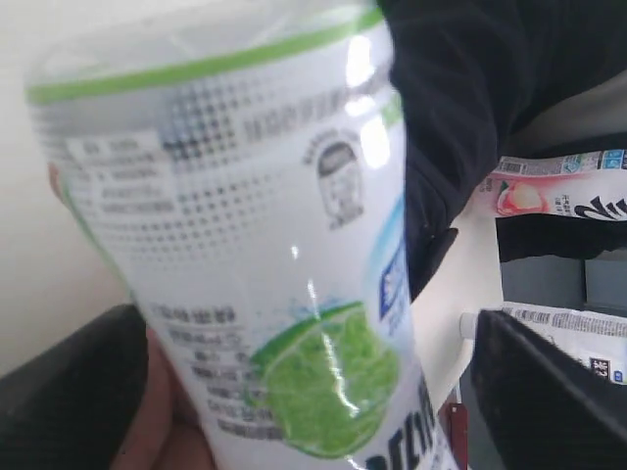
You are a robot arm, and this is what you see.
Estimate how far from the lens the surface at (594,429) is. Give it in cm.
Estimated at 7.4cm.
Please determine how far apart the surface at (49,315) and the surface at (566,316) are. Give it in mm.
Somewhere around 453mm.
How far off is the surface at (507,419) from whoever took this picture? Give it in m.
It's 0.103m away.
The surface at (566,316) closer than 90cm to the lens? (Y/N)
Y
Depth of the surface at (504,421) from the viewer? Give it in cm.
It's about 10.4cm away.
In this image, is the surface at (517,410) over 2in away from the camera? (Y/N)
Y
